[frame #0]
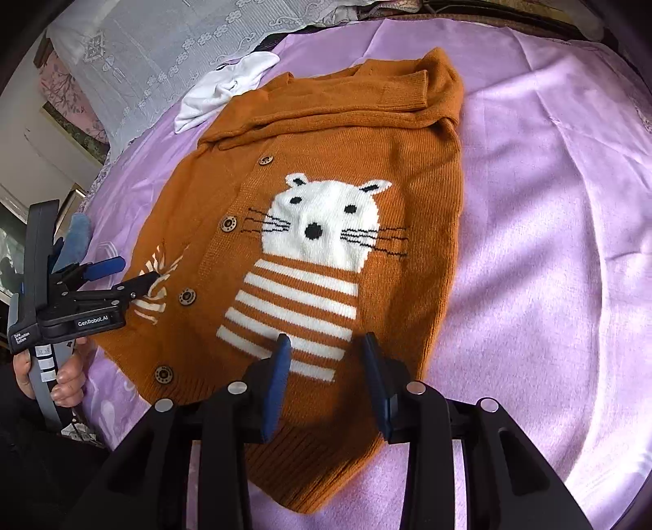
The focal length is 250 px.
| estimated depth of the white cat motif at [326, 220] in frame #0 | 0.14 metres |
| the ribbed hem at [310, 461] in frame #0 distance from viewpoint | 0.09 metres |
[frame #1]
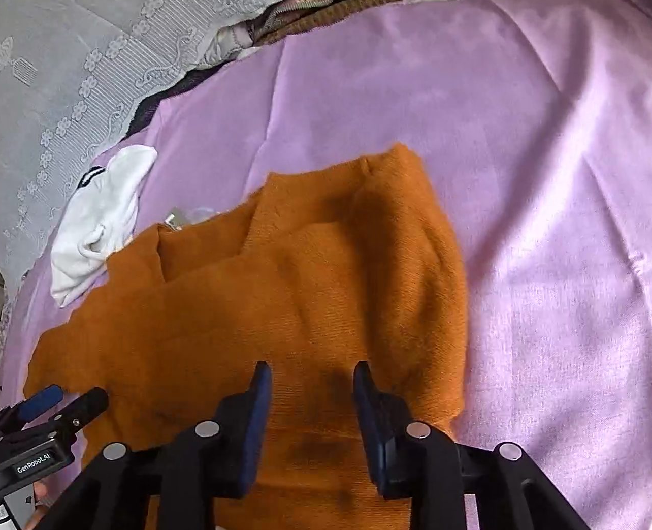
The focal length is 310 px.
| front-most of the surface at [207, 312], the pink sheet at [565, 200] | the pink sheet at [565, 200] |
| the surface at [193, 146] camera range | 0.35 metres |
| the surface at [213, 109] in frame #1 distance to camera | 0.36 metres |
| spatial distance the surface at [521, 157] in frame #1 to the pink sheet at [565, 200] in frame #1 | 0.04 metres |
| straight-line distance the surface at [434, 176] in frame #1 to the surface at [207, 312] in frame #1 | 0.16 metres |
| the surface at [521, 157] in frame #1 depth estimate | 0.15 metres |
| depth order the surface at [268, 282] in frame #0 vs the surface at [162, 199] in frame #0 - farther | the surface at [162, 199] in frame #0 |
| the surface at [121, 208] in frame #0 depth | 0.30 metres |
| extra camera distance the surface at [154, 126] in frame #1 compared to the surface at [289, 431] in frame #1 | 0.29 metres |
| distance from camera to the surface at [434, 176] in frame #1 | 0.17 metres |
